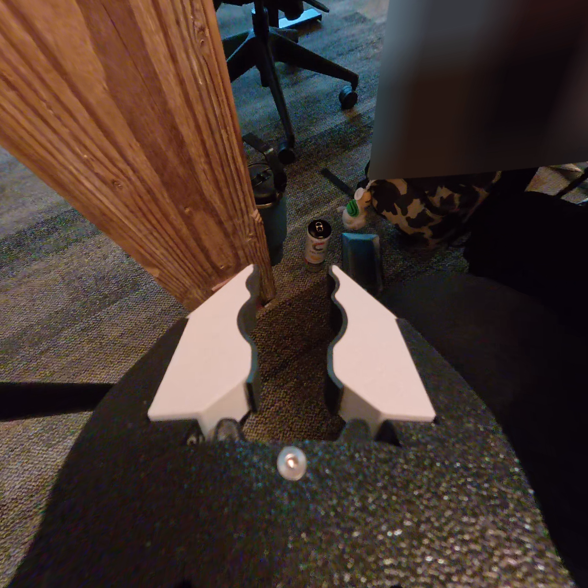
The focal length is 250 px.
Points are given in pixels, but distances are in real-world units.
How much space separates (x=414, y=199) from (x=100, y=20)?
0.522 meters

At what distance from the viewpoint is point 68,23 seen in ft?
0.464

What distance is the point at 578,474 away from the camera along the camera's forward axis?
5.69 inches

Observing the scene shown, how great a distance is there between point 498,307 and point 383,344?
0.690ft

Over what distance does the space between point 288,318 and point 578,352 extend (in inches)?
19.76

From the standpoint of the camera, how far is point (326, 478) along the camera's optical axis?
4.8 cm

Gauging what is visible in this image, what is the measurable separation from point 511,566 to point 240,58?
1.135m

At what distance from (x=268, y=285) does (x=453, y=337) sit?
0.415 meters

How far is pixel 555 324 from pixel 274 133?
3.229ft

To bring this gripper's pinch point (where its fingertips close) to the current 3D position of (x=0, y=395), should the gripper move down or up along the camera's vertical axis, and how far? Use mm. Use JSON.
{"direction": "down", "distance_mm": 86}

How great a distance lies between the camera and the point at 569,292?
0.909 ft

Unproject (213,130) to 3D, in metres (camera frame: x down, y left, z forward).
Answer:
(-0.156, 0.077, 0.235)

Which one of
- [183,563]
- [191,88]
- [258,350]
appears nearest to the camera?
[183,563]

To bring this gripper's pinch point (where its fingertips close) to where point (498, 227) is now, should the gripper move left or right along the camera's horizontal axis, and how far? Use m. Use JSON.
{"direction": "right", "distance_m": 0.361}

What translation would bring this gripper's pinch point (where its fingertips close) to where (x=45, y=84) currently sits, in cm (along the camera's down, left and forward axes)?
(-11.7, 15.6, 0.2)

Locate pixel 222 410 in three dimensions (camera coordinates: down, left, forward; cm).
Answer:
(3.1, 1.9, 6.6)

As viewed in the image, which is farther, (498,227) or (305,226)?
(305,226)

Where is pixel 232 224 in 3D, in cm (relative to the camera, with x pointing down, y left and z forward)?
(-9.9, 8.7, 35.0)

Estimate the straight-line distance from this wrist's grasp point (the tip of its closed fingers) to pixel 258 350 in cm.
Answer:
48.0

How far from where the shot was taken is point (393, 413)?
6.3 centimetres

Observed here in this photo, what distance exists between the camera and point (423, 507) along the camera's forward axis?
0.044 metres

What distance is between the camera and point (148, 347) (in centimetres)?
60.9

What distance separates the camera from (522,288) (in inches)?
13.26

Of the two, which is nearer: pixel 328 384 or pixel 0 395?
pixel 328 384

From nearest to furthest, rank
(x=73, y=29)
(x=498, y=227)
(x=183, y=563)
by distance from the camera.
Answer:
(x=183, y=563) < (x=73, y=29) < (x=498, y=227)

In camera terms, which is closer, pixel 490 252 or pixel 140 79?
pixel 140 79

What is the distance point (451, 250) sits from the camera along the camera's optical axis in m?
0.713
